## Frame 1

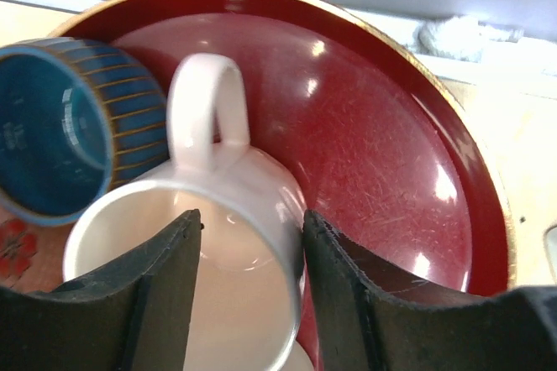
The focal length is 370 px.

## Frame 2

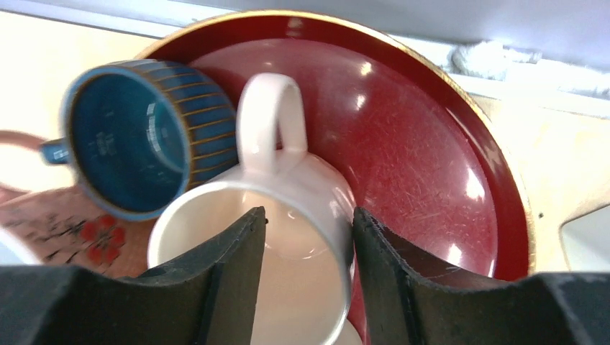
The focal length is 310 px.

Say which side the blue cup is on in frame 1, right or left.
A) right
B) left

B

